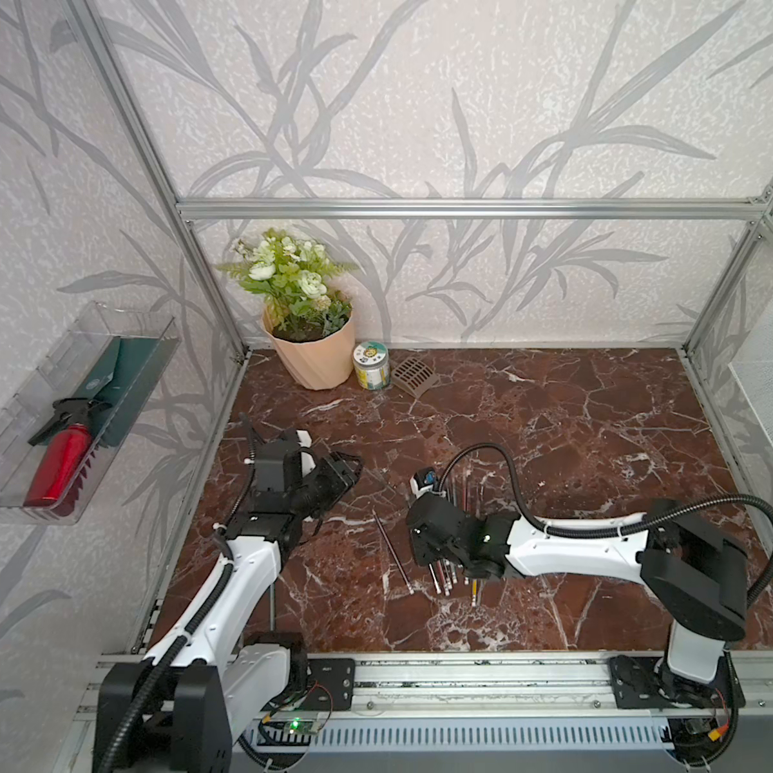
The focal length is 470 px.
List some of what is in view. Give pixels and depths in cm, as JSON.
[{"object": "dark blue pencil thin", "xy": [408, 587], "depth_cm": 84.8}, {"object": "green plant white flowers", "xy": [298, 304], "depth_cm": 100.1}, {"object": "terracotta flower pot", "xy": [319, 364], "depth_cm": 104.7}, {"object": "small tin can", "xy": [371, 358], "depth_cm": 109.4}, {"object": "brown drain grate", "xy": [411, 374], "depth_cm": 114.7}]
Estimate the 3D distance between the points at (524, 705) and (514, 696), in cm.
2.1
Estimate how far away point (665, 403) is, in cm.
111.8
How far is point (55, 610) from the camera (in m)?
0.693
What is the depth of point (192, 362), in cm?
106.6
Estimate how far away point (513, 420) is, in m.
1.088
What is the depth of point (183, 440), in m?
1.024
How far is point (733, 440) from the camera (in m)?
1.107
